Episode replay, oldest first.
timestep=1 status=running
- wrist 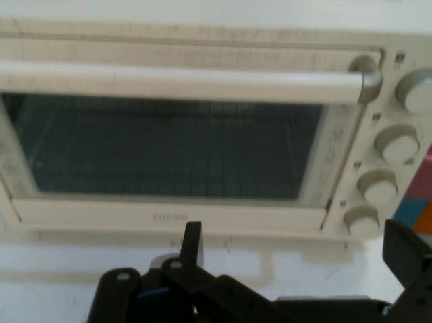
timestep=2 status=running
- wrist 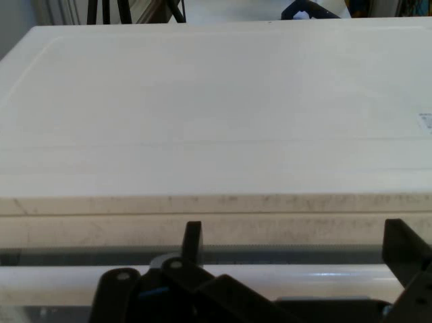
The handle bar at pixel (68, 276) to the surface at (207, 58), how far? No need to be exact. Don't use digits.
Twenty-seven centimetres.
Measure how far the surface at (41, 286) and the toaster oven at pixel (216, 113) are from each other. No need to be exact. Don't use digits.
Eighteen centimetres.
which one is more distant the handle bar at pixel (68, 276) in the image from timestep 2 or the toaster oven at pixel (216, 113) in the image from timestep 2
The toaster oven.
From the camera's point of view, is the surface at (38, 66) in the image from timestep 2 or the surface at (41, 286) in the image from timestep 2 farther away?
The surface at (38, 66) in the image from timestep 2.
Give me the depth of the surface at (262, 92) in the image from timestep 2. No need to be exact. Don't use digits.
Thirty-seven centimetres.
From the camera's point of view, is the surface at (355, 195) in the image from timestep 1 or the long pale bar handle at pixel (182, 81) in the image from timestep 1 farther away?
The surface at (355, 195) in the image from timestep 1.
